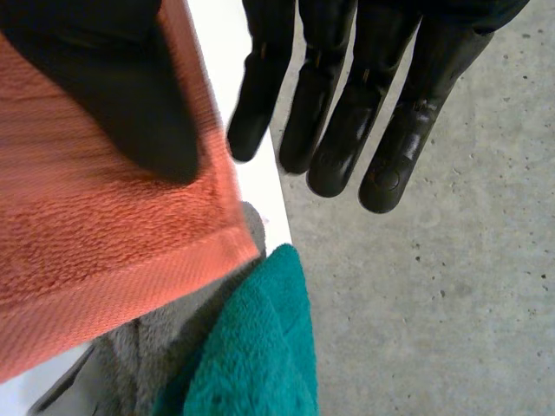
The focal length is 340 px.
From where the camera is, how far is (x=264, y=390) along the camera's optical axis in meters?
0.132

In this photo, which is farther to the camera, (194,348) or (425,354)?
(425,354)

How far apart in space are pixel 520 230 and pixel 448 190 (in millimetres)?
120

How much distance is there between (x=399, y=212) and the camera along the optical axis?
551 mm

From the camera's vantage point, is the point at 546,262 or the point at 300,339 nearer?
the point at 300,339

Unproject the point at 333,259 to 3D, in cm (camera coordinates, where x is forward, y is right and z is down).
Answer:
(60.7, 10.4, 9.6)

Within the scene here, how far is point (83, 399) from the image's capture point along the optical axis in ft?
0.550

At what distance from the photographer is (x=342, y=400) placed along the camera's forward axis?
2.258 feet

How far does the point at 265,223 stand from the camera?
49.8 centimetres

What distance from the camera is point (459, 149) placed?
49.9 cm

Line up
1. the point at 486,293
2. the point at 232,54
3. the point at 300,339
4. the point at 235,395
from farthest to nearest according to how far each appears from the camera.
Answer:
the point at 486,293
the point at 232,54
the point at 300,339
the point at 235,395

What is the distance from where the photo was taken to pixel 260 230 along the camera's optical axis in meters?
0.330

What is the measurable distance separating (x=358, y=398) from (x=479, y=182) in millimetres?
473

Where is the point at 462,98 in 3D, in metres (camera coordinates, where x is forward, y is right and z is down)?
(0.480, 0.266, -0.151)

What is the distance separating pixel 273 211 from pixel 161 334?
1.252 feet

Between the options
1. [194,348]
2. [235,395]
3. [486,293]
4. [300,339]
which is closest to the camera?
[235,395]

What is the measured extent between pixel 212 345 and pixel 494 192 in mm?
504

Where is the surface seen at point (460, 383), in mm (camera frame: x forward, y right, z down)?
(601, 332, 317)

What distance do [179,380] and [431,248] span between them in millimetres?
486

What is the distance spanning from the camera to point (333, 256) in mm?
605

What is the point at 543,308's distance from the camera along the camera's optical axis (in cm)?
52.7

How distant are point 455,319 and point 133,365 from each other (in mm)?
559
